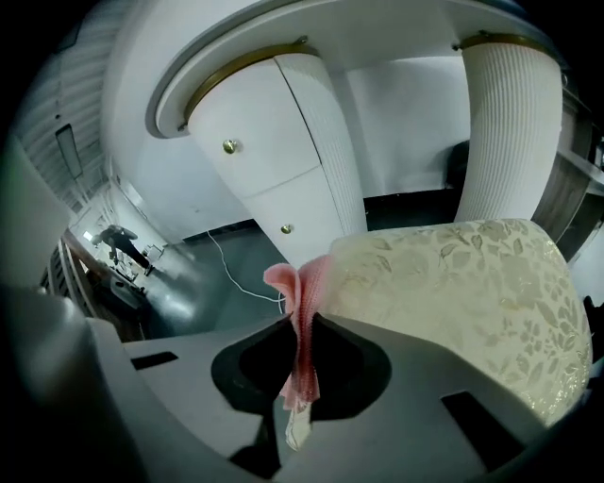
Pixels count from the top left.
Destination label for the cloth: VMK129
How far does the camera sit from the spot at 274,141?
225 millimetres
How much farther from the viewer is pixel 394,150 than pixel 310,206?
223 millimetres
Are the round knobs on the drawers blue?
No, they're gold.
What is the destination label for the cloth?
It's VMK129.
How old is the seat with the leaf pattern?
The photo can't show how old the seat is.
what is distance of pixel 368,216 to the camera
815 millimetres
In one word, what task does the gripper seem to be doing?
Cleaning
